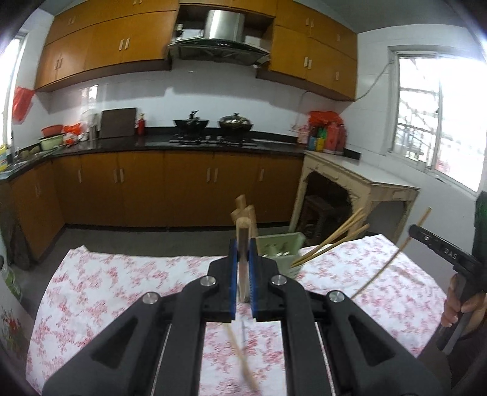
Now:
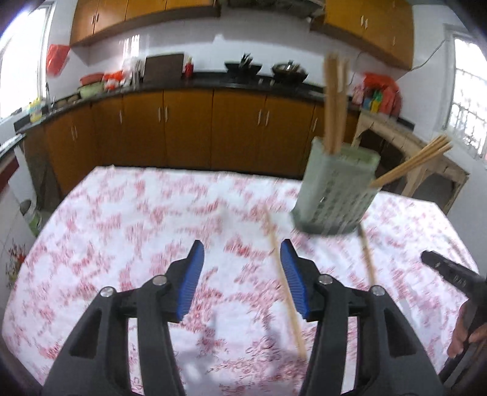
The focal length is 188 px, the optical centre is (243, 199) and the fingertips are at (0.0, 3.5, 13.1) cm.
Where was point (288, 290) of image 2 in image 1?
[238, 347]
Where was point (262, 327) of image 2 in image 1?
[224, 373]
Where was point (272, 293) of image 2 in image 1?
[227, 350]
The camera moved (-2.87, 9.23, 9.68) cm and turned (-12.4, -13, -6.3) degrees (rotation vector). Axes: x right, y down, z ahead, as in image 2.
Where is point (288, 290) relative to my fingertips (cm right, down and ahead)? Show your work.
Same point in image 1: (238, 347)
Lens distortion: too large to triangulate
Depth by eye ≈ 21.8 cm
Right of the camera ≈ 6.0 cm
Down from the camera ≈ 11.9 cm
From the fingertips = (right, down, depth) - fingertips = (6.0, 11.9, 21.8) - (0.0, 3.5, 13.1) = (6.0, 8.4, 8.7) cm
If I closed now, would that point be between the fingertips? no
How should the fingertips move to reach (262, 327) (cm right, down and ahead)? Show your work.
Same point in image 1: (224, 373)
Lens distortion: too large to triangulate
Depth by eye ≈ 17.6 cm
Right of the camera ≈ 2.2 cm
Down from the camera ≈ 14.7 cm
From the fingertips = (right, down, depth) - fingertips = (2.2, 14.7, 17.6) - (0.0, 3.5, 13.1) = (2.2, 11.2, 4.5) cm
If I closed now, would that point be between the fingertips? no
